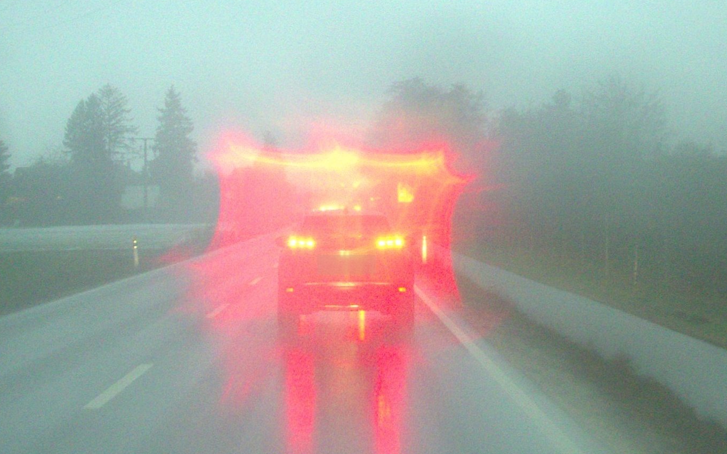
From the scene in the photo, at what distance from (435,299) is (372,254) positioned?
0.94 metres

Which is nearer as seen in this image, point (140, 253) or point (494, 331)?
point (494, 331)

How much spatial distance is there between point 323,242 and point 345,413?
207 cm

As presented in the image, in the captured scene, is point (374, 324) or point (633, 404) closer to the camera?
point (633, 404)

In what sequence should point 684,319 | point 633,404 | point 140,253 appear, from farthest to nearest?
1. point 140,253
2. point 684,319
3. point 633,404

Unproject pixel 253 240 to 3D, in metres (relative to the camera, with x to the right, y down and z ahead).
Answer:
(-1.34, 0.16, 22.27)

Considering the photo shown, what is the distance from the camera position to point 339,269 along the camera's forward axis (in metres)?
22.2

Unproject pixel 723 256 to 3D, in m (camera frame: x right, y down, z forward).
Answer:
(7.76, 0.63, 39.34)

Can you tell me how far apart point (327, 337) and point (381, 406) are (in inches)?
42.7

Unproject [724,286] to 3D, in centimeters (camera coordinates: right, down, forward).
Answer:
(756, 123, 3829)

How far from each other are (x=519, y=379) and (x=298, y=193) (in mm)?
6459

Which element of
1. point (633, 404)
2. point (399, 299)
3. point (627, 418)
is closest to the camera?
point (627, 418)

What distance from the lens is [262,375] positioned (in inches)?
872

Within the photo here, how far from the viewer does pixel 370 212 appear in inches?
877

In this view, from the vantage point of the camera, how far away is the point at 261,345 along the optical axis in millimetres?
22178

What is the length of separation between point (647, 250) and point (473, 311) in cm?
2550

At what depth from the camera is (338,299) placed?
22256 mm

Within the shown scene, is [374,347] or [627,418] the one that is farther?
[374,347]

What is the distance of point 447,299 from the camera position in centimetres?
2229

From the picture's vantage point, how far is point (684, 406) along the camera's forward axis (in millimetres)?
15647

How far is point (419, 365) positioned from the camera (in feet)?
73.5

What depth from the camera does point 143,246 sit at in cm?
5345

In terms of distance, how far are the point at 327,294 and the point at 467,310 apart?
1722 mm
